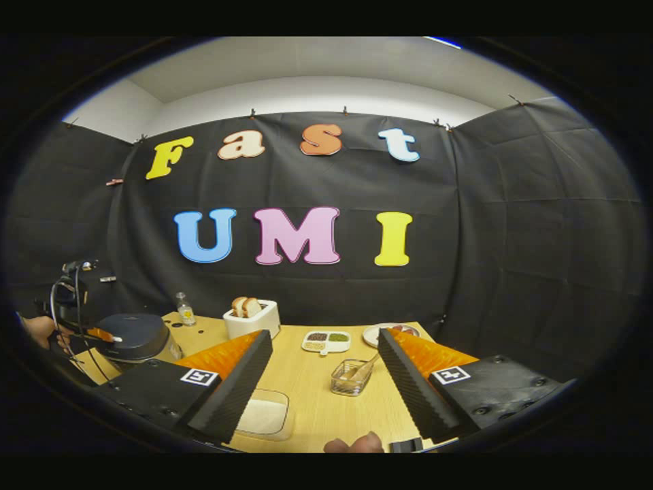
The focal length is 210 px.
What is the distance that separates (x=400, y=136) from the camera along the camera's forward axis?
0.780 meters

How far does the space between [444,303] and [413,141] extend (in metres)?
0.904

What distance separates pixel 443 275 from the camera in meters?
0.833

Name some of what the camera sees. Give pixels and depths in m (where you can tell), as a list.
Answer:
- wire chopstick holder [352, 376]
- plate [372, 335]: 0.653 m

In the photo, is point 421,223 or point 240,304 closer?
point 240,304

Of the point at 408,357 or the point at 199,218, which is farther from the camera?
the point at 199,218

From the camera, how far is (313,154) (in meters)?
0.792

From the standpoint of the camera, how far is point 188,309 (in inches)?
26.55

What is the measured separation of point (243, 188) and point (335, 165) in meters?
0.399

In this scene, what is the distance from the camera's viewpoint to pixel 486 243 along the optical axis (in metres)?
0.697

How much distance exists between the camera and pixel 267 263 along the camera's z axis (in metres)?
0.820

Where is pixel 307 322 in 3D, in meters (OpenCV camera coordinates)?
(-0.084, 0.381, 0.834)

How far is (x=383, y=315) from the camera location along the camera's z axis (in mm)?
839

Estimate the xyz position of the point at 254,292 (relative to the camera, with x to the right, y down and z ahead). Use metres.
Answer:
(-0.313, 0.227, 0.831)

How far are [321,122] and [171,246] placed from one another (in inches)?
38.82

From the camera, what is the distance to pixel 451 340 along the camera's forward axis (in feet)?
2.607

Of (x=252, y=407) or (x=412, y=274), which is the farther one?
(x=412, y=274)

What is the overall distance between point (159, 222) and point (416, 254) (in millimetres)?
1250
